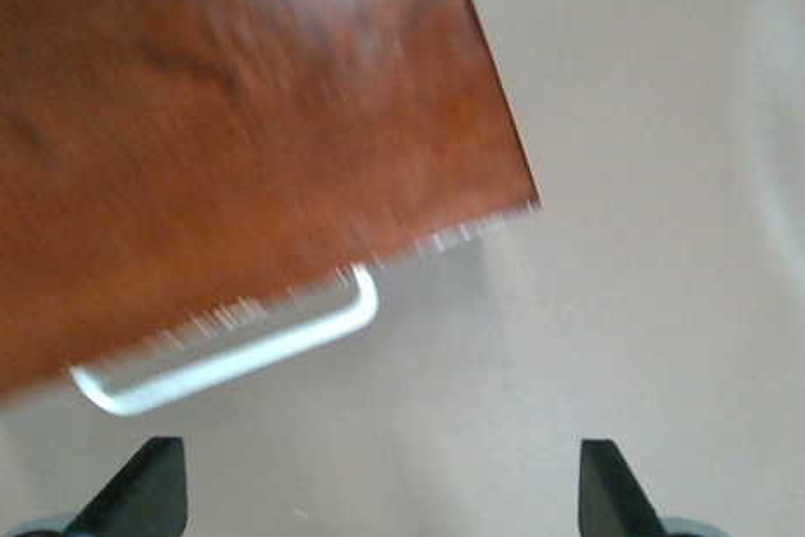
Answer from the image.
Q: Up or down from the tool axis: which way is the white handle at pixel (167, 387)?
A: down
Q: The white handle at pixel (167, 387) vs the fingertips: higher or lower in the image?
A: higher
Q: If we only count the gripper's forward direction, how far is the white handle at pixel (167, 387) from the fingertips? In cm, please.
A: 20.3
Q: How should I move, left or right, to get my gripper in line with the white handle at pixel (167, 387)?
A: left
